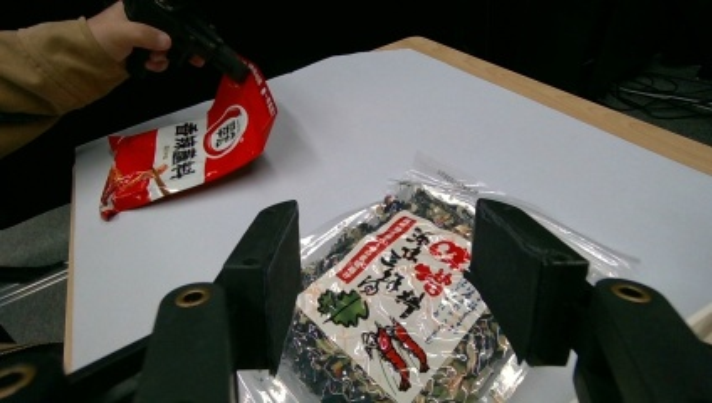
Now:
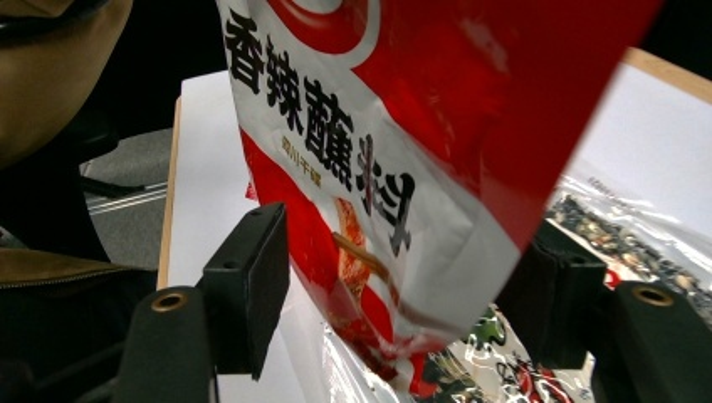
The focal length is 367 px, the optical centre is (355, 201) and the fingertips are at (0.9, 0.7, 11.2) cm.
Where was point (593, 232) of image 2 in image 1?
[438, 214]
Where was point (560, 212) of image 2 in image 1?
[414, 203]
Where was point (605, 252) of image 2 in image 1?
[445, 228]
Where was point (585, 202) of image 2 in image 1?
[433, 191]
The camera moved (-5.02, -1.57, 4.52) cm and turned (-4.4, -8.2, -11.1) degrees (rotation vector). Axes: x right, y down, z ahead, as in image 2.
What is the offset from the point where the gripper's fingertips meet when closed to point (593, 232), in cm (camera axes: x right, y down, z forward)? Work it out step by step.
Same point in image 1: (438, 214)
Lens distortion: small
Corrected for the turn = (438, 214) rotated by (4.4, 8.2, 11.1) degrees = (493, 208)
Parallax in x = 493 - 593 = -100 px
Pixels from centre = 493 - 355 = 138 px
Depth = (focal length · move right - pixels from centre · move ahead) / parallax = (367 · (-5.02) - 138 · 4.52) / (-100) = (-1842.34 - 623.76) / (-100) = -2466.1 / (-100) = 24.7 cm
Right of the camera = (x - centre x) · depth / focal length = (593 - 355) · 24.7 / 367 = 16.0 cm
Down from the camera = (y - centre y) · depth / focal length = (232 - 201) · 24.7 / 367 = 2.1 cm
From the fingertips = (right, down, depth) - fingertips = (16.0, 2.1, 24.7) - (0.9, 0.7, 11.2) = (15.1, 1.4, 13.5) cm
Would closing now pinch that exact spot? no
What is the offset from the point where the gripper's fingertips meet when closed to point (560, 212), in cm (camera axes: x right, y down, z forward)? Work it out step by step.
Same point in image 1: (414, 203)
Lens distortion: small
Corrected for the turn = (414, 203) rotated by (4.4, 8.2, 11.1) degrees = (471, 191)
Parallax in x = 471 - 560 = -89 px
Pixels from centre = 471 - 355 = 116 px
Depth = (focal length · move right - pixels from centre · move ahead) / parallax = (367 · (-5.02) - 116 · 4.52) / (-89) = (-1842.34 - 524.32) / (-89) = -2366.66 / (-89) = 26.6 cm
Right of the camera = (x - centre x) · depth / focal length = (560 - 355) · 26.6 / 367 = 14.9 cm
Down from the camera = (y - centre y) · depth / focal length = (212 - 201) · 26.6 / 367 = 0.8 cm
From the fingertips = (right, down, depth) - fingertips = (14.9, 0.8, 26.6) - (0.9, 0.7, 11.2) = (14.0, 0.1, 15.4) cm
Would closing now pinch that exact spot? no
